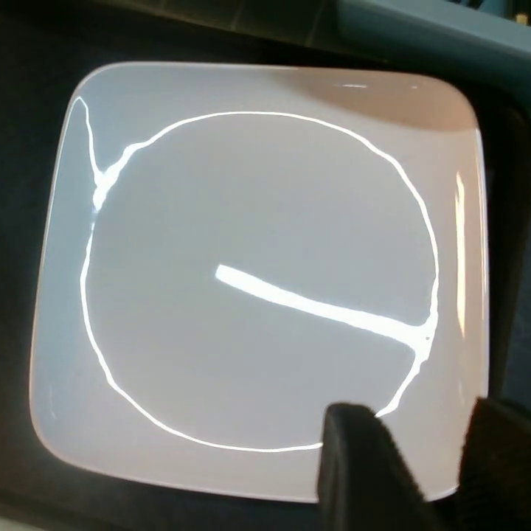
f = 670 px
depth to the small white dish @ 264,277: 38.2 centimetres
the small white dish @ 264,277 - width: 24.7 centimetres
